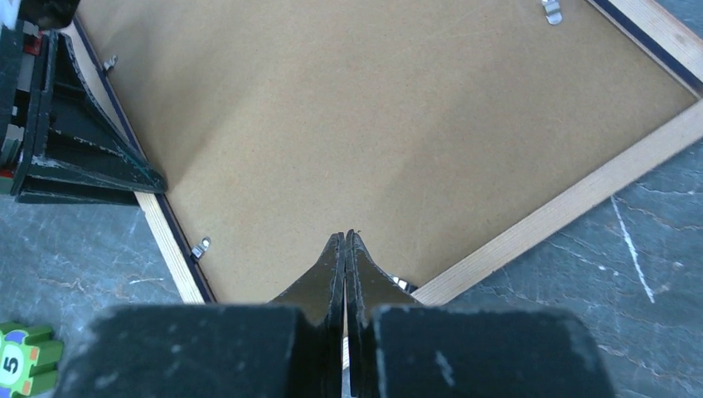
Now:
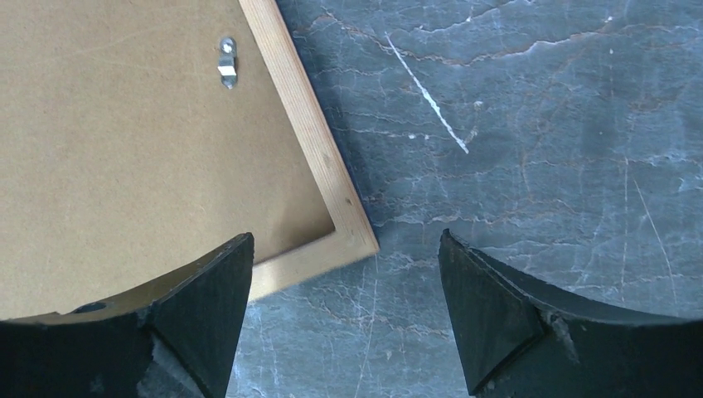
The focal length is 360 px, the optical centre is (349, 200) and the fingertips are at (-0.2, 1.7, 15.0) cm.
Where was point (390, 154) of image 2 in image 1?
[576, 275]
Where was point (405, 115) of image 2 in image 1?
[602, 248]
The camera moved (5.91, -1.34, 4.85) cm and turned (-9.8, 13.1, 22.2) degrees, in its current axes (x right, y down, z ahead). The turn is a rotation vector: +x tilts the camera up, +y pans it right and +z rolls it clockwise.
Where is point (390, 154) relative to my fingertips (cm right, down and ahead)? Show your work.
In image 1: (576, 275)
Lens distortion: small
With the camera's turn undone = (576, 275) rotated by (9.8, -13.1, -22.2) degrees = (474, 143)
Parallax in x = 474 − 390 = 84 px
Pixels from centre = 474 − 349 = 125 px
Depth = (focal length × move right − pixels from centre × move ahead) / parallax = (360 × 5.91 − 125 × 4.85) / 84 = (2127.6 − 606.25) / 84 = 1521.35 / 84 = 18.1 cm
Right of the camera = (x − centre x) × depth / focal length = (390 − 349) × 18.1 / 360 = 2.1 cm
Down from the camera = (y − centre y) × depth / focal length = (154 − 200) × 18.1 / 360 = -2.3 cm
Offset = (right, down, depth) − fingertips = (2.1, -2.3, 18.1) − (-0.2, 1.7, 15.0) = (2.3, -4.0, 3.1) cm
Between the fingers? no
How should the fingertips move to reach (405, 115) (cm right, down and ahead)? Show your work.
In image 1: (602, 248)
Lens distortion: small
With the camera's turn undone = (602, 248) rotated by (9.8, -13.1, -22.2) degrees = (487, 112)
Parallax in x = 487 − 405 = 82 px
Pixels from centre = 487 − 349 = 138 px
Depth = (focal length × move right − pixels from centre × move ahead) / parallax = (360 × 5.91 − 138 × 4.85) / 82 = (2127.6 − 669.3) / 82 = 1458.3 / 82 = 17.8 cm
Right of the camera = (x − centre x) × depth / focal length = (405 − 349) × 17.8 / 360 = 2.8 cm
Down from the camera = (y − centre y) × depth / focal length = (115 − 200) × 17.8 / 360 = -4.2 cm
Offset = (right, down, depth) − fingertips = (2.8, -4.2, 17.8) − (-0.2, 1.7, 15.0) = (3.0, -5.9, 2.8) cm
Between the fingers? no
